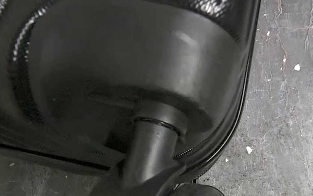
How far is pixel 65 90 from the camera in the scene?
3.95 inches

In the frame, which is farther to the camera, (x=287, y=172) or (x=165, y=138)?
(x=287, y=172)

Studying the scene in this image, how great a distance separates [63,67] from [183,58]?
0.148ft

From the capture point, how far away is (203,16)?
87 millimetres

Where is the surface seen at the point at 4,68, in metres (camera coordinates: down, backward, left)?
(-0.011, -0.107, 0.060)

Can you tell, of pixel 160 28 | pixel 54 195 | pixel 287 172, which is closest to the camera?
pixel 160 28

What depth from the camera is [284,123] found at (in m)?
0.270

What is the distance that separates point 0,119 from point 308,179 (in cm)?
27.3

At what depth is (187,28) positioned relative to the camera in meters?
0.086

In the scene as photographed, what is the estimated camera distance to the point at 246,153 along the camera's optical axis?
0.266 metres

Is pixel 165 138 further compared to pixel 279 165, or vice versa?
pixel 279 165

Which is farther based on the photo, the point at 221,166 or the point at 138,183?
the point at 221,166

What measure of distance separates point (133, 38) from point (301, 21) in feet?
0.997

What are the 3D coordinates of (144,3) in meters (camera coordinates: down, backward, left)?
(-0.030, -0.090, 0.004)

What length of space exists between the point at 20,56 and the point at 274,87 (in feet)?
0.877

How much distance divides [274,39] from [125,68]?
0.920 ft

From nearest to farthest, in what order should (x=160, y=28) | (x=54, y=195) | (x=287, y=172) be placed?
(x=160, y=28) → (x=287, y=172) → (x=54, y=195)

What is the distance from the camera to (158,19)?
0.288 feet

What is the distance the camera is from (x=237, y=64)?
9.7 centimetres

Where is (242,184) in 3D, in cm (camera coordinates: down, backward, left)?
(8.8, -25.5, -9.4)

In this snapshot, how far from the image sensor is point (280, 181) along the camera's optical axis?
0.815 feet

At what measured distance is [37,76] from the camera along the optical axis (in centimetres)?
10.3

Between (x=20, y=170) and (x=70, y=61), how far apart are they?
0.279 m
